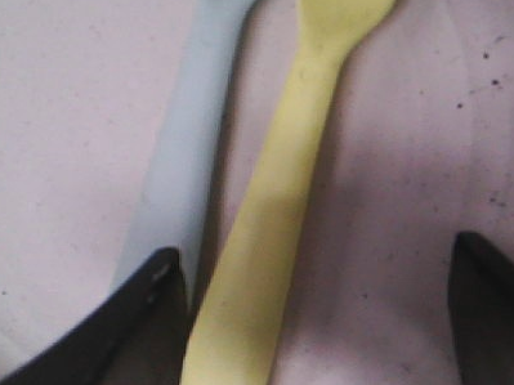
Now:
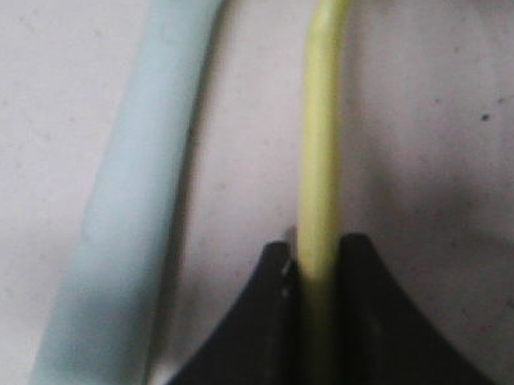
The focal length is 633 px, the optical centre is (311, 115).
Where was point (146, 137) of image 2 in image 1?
[191, 119]
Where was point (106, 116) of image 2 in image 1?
[157, 105]
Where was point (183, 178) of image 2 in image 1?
[219, 154]
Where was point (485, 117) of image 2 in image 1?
[459, 106]
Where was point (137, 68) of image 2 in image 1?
[183, 67]
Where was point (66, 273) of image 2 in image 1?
[124, 230]
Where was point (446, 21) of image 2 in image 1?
[428, 29]
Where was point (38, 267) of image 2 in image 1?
[100, 226]
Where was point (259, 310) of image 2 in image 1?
on the gripper
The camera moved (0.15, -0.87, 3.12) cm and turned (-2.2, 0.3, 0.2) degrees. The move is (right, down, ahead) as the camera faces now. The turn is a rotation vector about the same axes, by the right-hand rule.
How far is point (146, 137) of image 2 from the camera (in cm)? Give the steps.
In image 1: (191, 119)
Lens distortion: small
With the camera's turn undone = (191, 119) rotated by (2.2, -0.3, -0.2) degrees = (187, 95)
Disparity in y = 95 - 137 = -42 px
Pixels from centre = 95 - 115 = -20 px
Depth = (focal length * move down - pixels from centre * move ahead) / disparity = (633 * (-0.87) - (-20) * 3.12) / (-42) = (-550.71 - (-62.4)) / (-42) = -488.31 / (-42) = 11.6 cm
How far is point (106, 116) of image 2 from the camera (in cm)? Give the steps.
In image 1: (157, 105)
Lens distortion: small
With the camera's turn undone = (157, 105) rotated by (2.2, -0.3, -0.2) degrees = (153, 81)
Disparity in x = 153 - 106 = 47 px
Pixels from centre = 153 - 311 = -158 px
Depth = (focal length * move right - pixels from centre * move ahead) / disparity = (633 * 0.15 - (-158) * 3.12) / 47 = (94.95 - (-492.96)) / 47 = 587.91 / 47 = 12.5 cm
